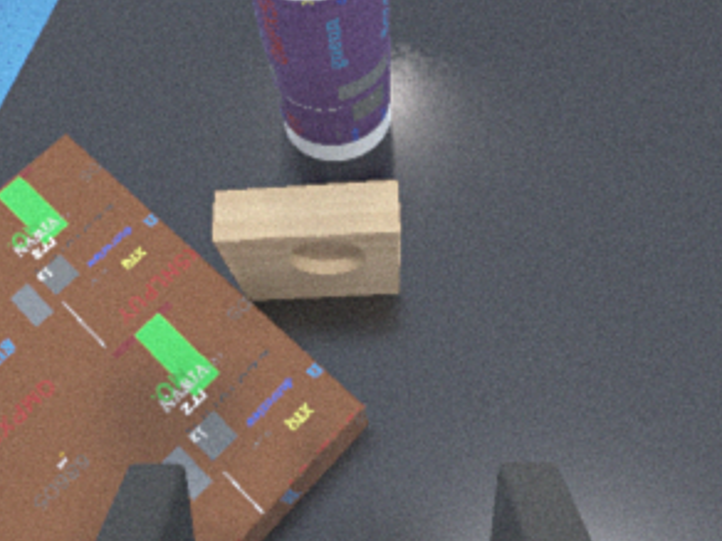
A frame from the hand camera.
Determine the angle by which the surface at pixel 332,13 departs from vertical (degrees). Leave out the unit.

0

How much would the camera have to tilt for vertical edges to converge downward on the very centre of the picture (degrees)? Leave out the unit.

24

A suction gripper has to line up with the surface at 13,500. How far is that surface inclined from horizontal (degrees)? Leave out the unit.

0

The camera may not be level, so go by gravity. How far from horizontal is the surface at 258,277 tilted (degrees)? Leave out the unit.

90

